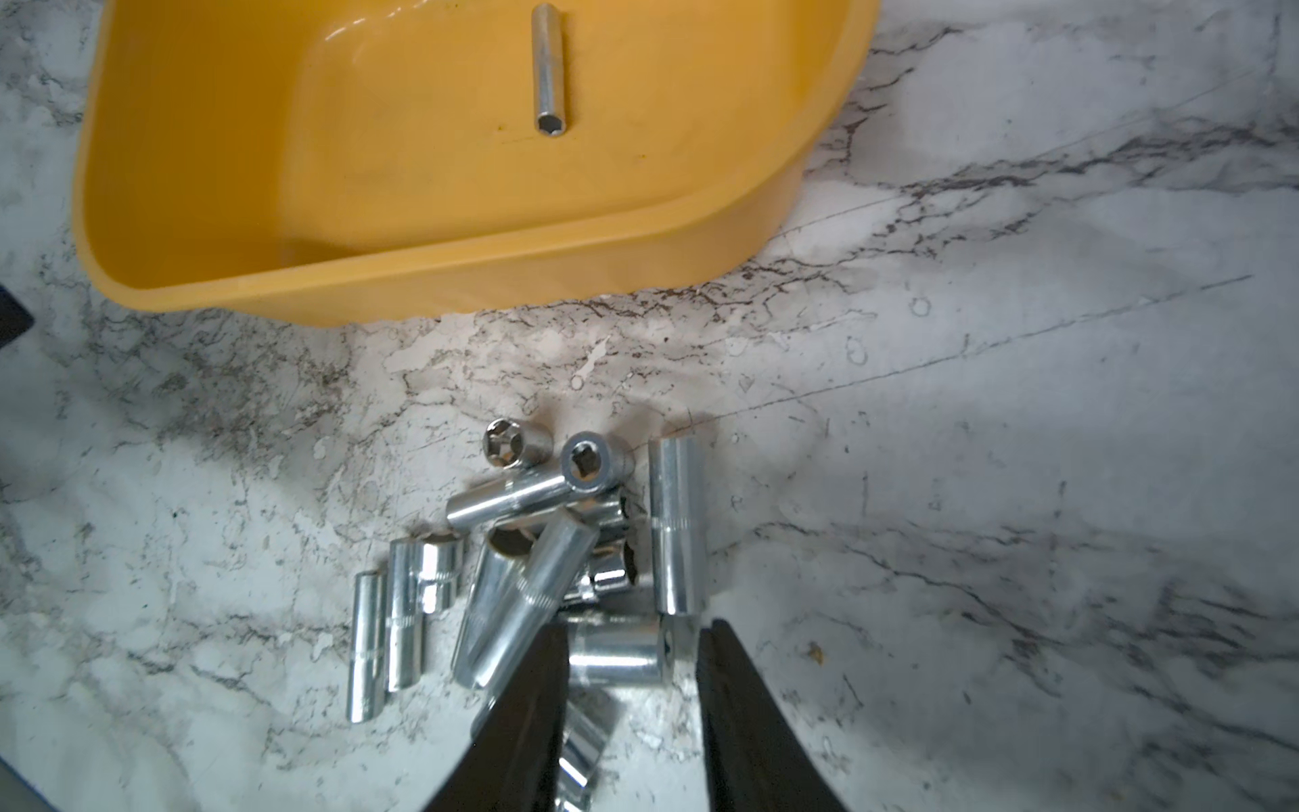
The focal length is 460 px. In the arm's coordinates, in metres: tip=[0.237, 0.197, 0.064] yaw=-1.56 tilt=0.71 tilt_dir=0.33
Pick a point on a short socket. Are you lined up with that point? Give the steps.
Short socket: pixel (616, 658)
Where the gripper would land, going straight down: (676, 608)
Gap right in the image ~ -0.017 m
Gap up in the image ~ -0.014 m
Image right, in the arm's axes = (cos(yaw), sin(yaw)) = (cos(-1.56), sin(-1.56)) = (0.011, -1.000)
Image up, in the arm's axes = (-sin(yaw), cos(yaw)) = (1.000, 0.011)
Move = gap right * image right + gap up * image up = -0.017 * (0.011, -1.000) + (-0.014) * (1.000, 0.011) = (-0.014, 0.017) m
New position = tip + move = (0.237, 0.197) + (-0.014, 0.017) = (0.223, 0.214) m
Distance to move = sqrt((-0.014)**2 + 0.017**2) = 0.022 m
Lined up (within 0.02 m)? 0.022 >= 0.02, so no
